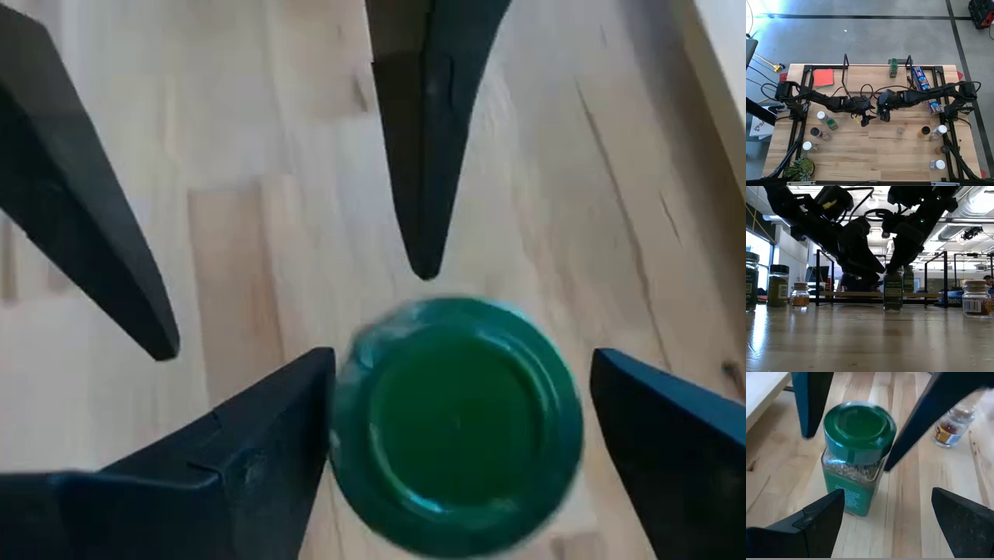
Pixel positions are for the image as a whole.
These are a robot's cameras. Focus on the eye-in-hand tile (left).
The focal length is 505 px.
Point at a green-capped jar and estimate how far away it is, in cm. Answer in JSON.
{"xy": [455, 424], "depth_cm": 8.6}
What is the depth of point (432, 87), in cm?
9.8
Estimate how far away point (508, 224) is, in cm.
20.9
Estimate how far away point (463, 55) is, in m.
0.097
